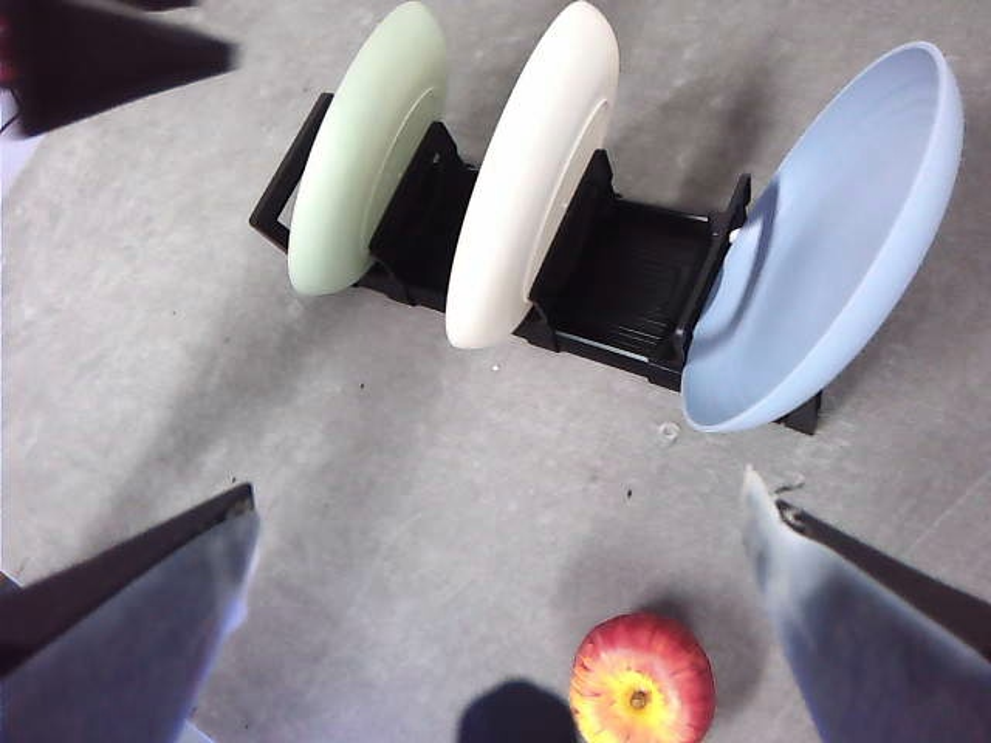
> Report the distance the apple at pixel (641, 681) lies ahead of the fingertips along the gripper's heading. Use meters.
Around 0.138 meters forward.
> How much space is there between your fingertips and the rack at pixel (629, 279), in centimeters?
35.0 centimeters away.
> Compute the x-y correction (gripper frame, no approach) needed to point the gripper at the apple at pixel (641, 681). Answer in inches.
Move 2.5 inches right and 7.2 inches down.
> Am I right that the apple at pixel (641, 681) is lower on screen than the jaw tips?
Yes.
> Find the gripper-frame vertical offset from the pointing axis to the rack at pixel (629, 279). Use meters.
It's 0.040 meters down.
